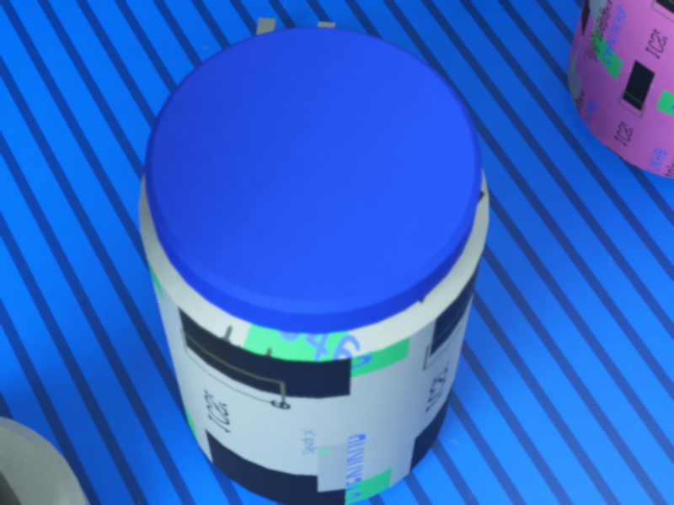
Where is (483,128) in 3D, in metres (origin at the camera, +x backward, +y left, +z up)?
(-0.479, -0.053, 0.045)

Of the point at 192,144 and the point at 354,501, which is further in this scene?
the point at 354,501

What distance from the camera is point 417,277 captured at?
29.5 cm

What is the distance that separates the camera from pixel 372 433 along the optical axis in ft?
1.167

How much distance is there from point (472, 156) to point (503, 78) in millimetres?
188

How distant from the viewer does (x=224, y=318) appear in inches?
12.08

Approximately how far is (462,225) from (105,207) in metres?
0.195

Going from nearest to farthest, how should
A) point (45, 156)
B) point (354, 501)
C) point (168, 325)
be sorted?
1. point (168, 325)
2. point (354, 501)
3. point (45, 156)

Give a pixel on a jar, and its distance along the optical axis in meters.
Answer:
[314,257], 0.296 meters

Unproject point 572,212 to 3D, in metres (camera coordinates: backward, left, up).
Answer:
(-0.462, -0.083, 0.014)

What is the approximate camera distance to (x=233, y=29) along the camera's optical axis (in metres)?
0.499

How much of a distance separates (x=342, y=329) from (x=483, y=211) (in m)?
0.050

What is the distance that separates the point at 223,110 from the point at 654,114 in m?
0.181

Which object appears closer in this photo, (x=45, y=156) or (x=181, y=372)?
(x=181, y=372)

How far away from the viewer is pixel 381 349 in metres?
0.307

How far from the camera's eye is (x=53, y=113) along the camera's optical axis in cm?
48.0

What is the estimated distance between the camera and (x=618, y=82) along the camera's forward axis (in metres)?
0.438

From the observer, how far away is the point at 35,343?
0.437m
